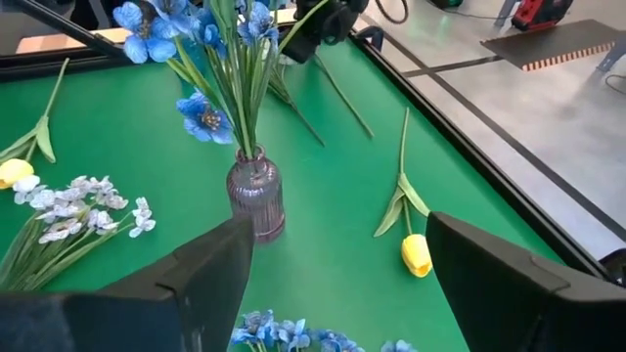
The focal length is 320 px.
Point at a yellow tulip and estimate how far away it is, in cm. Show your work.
Position in the image: (416, 254)
Endpoints: (410, 234), (421, 277)
Size in the image = sqrt((421 - 410)^2 + (277 - 234)^2) = 44 px
Physical size: about 4.8 cm
Depth = focal length * physical size / size in the image = 320 * 4.8 / 44 = 34.9 cm
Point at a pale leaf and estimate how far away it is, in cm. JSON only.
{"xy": [392, 214], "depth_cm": 42.4}
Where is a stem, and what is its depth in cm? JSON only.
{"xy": [403, 141], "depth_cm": 53.1}
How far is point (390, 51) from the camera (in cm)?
250.0
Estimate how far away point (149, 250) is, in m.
0.383
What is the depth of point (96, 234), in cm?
38.5
